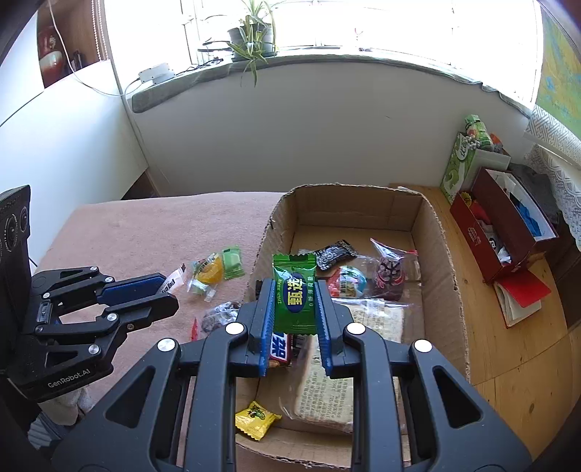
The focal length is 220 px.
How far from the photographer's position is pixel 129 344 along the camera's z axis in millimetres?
195

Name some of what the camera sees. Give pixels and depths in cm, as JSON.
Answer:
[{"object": "box", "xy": [439, 254], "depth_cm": 18.5}]

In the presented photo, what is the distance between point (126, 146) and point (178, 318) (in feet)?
2.62

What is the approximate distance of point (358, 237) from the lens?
0.897 ft

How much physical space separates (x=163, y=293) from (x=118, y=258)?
267 mm

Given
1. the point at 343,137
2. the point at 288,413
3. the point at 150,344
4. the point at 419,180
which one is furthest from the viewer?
the point at 419,180

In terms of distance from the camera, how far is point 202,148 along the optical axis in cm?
71.9

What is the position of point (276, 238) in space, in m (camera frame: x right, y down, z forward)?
(-0.017, 0.010, 0.237)

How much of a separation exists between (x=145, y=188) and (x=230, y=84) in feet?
2.08

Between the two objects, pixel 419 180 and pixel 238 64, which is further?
pixel 419 180

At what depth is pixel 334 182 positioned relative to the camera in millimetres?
782

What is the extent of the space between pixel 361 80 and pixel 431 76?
0.22 meters

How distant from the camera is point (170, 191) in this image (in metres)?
0.89

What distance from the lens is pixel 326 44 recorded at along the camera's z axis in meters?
0.94

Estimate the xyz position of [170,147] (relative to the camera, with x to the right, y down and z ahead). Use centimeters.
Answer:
(-46.4, -30.9, 72.1)

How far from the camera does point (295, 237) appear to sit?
282 millimetres

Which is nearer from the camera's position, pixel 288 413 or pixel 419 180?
pixel 288 413

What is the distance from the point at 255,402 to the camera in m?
0.15
